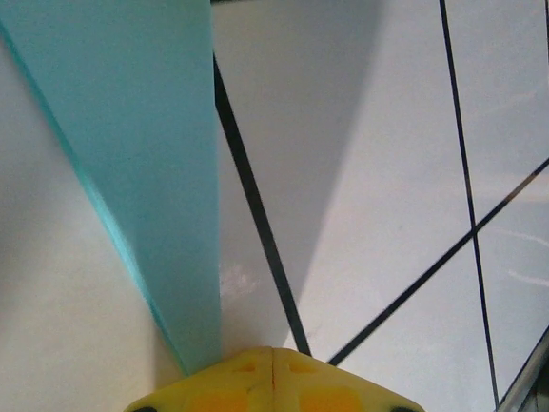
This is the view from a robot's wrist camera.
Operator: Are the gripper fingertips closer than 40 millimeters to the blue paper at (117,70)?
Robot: No
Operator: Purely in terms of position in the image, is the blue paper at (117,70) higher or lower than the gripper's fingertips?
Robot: Higher
